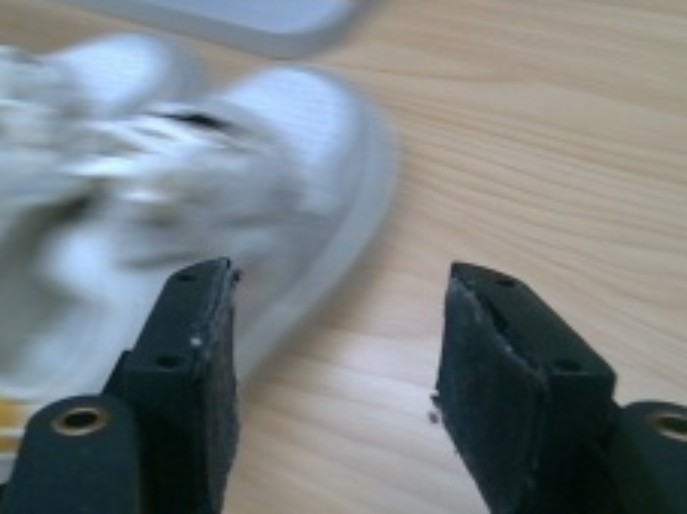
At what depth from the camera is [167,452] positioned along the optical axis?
0.240 feet

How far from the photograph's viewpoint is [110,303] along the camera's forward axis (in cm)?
13.3

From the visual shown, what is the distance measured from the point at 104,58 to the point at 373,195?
0.326 ft

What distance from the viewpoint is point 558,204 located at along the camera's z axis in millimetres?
208

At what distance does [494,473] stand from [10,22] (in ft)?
1.09

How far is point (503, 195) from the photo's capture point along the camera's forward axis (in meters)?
0.21

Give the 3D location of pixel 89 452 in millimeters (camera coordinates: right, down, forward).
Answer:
(-25, 20, 63)

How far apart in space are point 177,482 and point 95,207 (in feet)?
0.29

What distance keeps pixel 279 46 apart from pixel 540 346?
21.6cm

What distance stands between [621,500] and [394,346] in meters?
0.11

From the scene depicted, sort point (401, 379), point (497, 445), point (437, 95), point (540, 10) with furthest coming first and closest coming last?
point (540, 10) → point (437, 95) → point (401, 379) → point (497, 445)

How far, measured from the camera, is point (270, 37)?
0.27 metres

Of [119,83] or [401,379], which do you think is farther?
[119,83]

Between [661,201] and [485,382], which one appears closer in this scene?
[485,382]

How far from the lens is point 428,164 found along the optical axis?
22.5cm

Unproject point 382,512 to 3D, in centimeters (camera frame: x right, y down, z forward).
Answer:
(0.9, 6.1, 15.5)

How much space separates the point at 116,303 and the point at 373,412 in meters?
0.07

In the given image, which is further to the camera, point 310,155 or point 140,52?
point 140,52

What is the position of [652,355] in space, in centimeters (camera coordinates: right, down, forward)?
(7.8, 2.5, 17.4)

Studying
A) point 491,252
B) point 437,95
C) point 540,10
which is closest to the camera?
point 491,252

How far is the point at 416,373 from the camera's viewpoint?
177mm

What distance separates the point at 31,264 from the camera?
0.15 m

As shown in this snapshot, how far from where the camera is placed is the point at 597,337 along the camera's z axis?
17.9 cm
